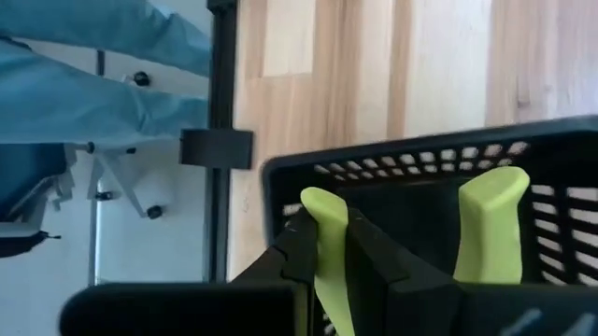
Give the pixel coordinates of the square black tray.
410,202

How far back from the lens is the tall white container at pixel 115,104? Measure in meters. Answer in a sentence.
I don't see a tall white container.

